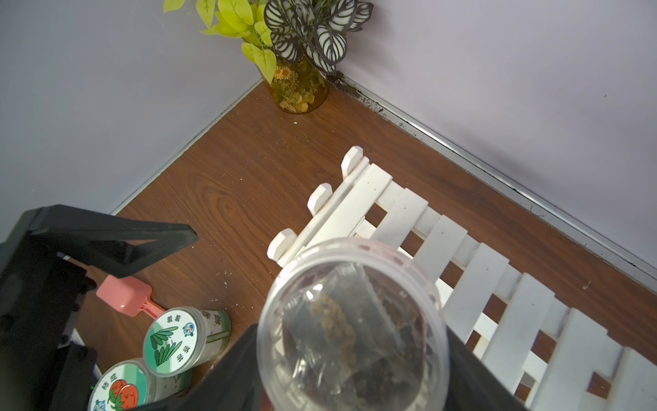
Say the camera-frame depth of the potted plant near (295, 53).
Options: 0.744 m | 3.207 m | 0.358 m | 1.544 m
0.358 m
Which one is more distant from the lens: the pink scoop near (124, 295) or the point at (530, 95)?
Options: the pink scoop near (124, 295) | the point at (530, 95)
the pink scoop near (124, 295)
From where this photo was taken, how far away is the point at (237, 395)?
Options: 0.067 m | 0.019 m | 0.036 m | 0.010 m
0.067 m
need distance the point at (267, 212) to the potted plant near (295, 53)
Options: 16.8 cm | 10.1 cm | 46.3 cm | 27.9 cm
27.9 cm
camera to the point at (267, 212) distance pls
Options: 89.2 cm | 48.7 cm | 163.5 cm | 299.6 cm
48.7 cm
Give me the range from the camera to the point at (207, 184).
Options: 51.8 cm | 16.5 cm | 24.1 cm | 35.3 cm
51.8 cm
